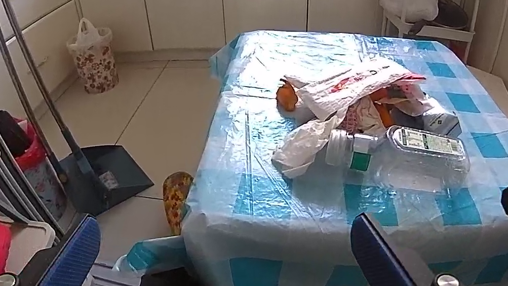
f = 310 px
Thinking about their actual sizes, which is smaller, the floral bin located at (93,62) or the crumpled white plastic bag located at (302,143)?
The crumpled white plastic bag

From the camera's view, to reach the crumpled white plastic bag located at (302,143), which way must the floral bin located at (93,62) travel horizontally?
Right

Measured against the floral bin located at (93,62), does the red-and-white paper bag located at (353,85) sit left or right in the frame?
Right

Does the crumpled white plastic bag located at (302,143) have to move farther from or closer to the camera to get to the floral bin located at (93,62)?
Farther

Ignoring horizontal offset, is the floral bin located at (93,62) down or up from the crumpled white plastic bag located at (302,143) in the frame?
Up

